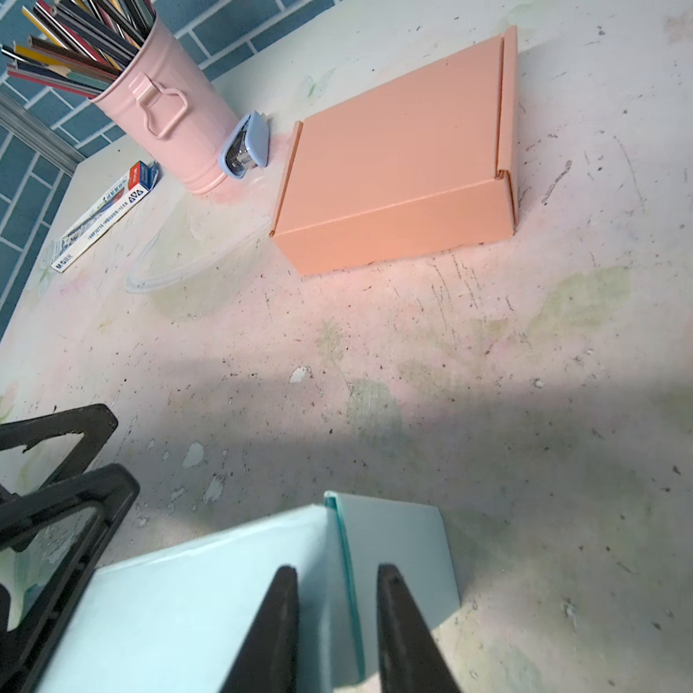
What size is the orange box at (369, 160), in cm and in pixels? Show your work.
Actual size ~ 14.9 cm
Edge pixels: (287, 177), (513, 131)
Size in the image = sqrt((513 - 287)**2 + (177 - 131)**2) = 231 px
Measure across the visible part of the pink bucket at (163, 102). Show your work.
Actual size ~ 8.5 cm
Edge pixels: (145, 148), (208, 80)
Size in the image = sqrt((208 - 145)**2 + (148 - 80)**2) = 93 px
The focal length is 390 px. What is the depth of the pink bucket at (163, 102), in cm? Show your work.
Distance = focal length * actual size / size in the image = 390 * 8.5 / 93 = 35.6 cm
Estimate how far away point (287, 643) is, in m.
0.072
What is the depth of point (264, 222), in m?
0.350
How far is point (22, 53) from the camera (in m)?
0.294
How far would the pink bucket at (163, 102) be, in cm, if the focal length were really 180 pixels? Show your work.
Distance = focal length * actual size / size in the image = 180 * 8.5 / 93 = 16.5 cm
